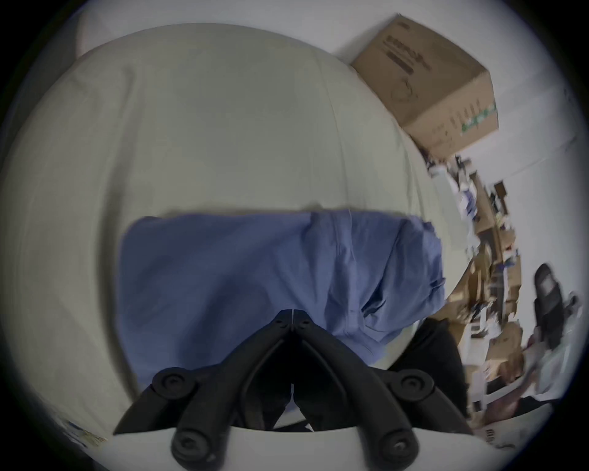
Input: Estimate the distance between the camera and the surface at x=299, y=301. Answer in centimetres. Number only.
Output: 15.0
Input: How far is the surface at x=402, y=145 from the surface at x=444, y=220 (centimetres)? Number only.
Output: 29.1
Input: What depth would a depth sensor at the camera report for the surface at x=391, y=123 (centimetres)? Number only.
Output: 48.9
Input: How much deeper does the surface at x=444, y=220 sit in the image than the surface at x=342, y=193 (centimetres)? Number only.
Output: 23.3
